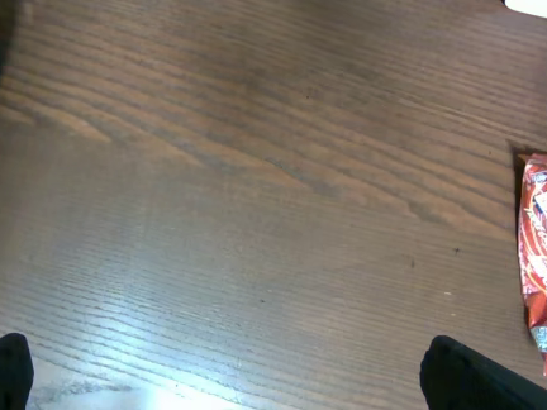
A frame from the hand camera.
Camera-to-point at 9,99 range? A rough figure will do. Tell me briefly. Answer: Roughly 296 mm from the viewpoint.
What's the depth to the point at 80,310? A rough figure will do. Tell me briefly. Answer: Maybe 303 mm.
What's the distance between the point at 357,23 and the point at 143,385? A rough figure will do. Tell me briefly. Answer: It's about 334 mm.
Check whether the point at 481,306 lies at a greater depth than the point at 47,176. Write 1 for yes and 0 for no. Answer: 1
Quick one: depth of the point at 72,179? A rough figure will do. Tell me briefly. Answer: Maybe 303 mm.
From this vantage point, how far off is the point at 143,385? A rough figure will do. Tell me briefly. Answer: Close to 310 mm.
